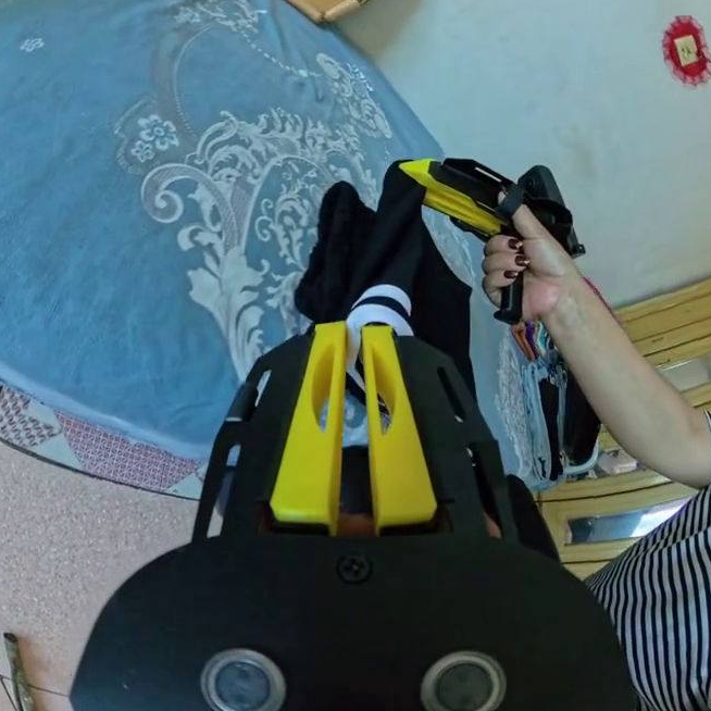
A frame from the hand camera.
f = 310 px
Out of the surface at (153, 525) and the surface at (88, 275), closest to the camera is the surface at (88, 275).
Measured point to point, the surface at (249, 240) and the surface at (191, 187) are 4.3 inches apart.
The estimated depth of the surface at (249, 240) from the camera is 15.4 inches.
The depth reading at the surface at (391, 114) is 39.2 inches.
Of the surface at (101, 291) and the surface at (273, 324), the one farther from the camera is the surface at (273, 324).
